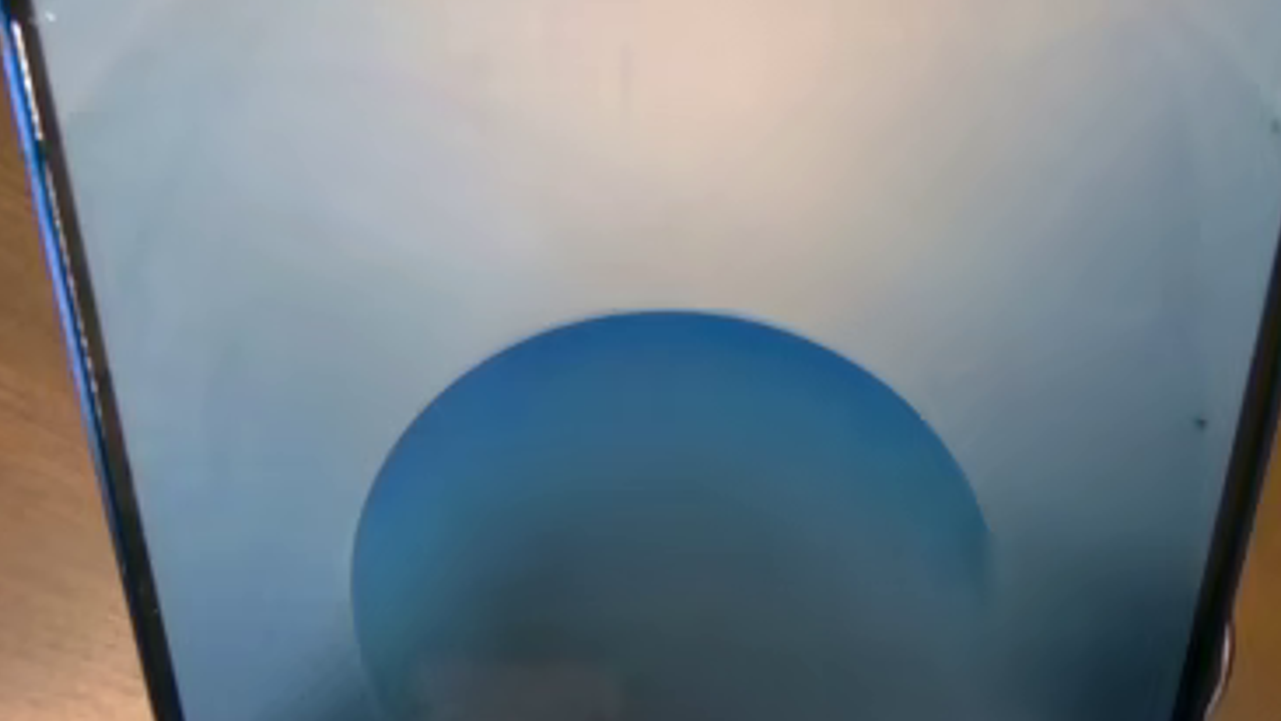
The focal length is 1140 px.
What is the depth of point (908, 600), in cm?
7.7
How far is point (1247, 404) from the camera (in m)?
0.07
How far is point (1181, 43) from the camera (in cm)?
6.3
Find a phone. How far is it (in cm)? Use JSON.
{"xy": [684, 222], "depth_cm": 6.8}
